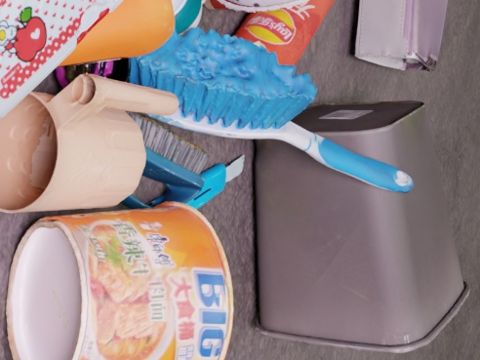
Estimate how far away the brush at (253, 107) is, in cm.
76.8
